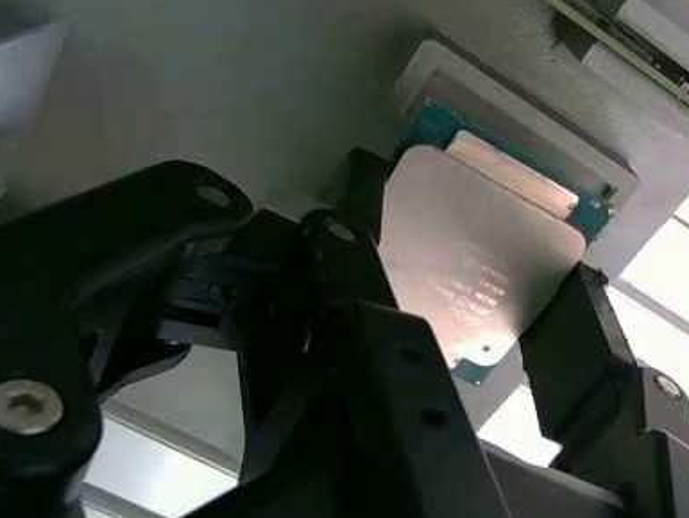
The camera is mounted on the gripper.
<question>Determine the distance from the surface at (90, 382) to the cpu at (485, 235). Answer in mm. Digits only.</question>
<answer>86</answer>
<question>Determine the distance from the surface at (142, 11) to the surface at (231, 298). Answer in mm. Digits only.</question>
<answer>82</answer>
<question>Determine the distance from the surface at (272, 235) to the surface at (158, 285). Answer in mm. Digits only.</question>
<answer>22</answer>
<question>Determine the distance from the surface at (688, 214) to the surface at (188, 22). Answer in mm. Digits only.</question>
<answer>127</answer>
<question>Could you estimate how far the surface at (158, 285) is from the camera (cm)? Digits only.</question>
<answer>10.2</answer>
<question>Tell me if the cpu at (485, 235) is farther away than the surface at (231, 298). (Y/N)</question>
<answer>Y</answer>
